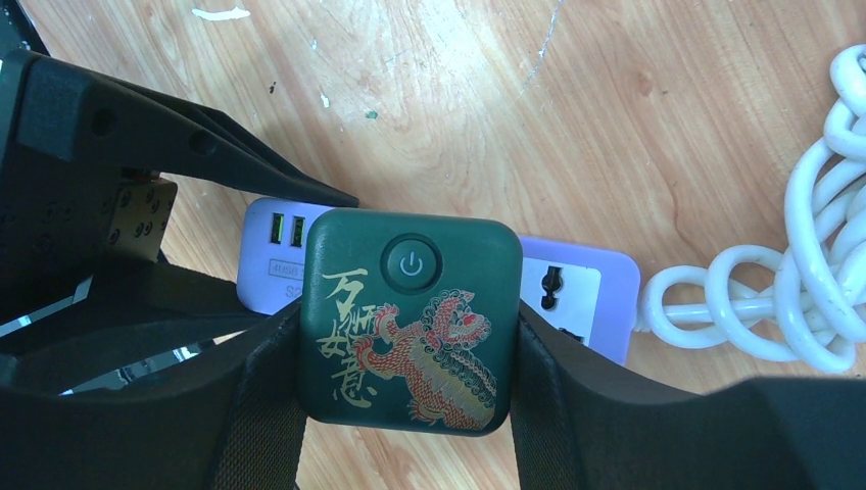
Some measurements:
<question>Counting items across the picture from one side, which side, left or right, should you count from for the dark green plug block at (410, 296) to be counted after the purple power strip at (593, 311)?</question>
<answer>right</answer>
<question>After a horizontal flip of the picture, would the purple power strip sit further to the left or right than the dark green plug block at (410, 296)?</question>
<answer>left</answer>
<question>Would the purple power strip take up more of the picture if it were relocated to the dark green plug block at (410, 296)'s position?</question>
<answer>yes</answer>
